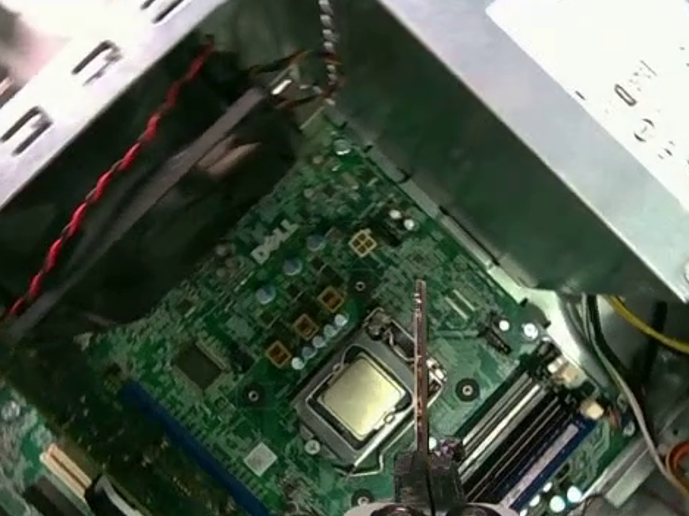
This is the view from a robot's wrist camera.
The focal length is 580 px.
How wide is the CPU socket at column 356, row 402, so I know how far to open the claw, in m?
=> 0.057 m wide.
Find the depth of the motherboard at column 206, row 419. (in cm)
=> That's 28.4 cm.
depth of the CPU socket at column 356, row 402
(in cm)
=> 28.3 cm from the camera.
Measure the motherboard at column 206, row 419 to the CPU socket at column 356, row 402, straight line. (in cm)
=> They're about 7.4 cm apart.
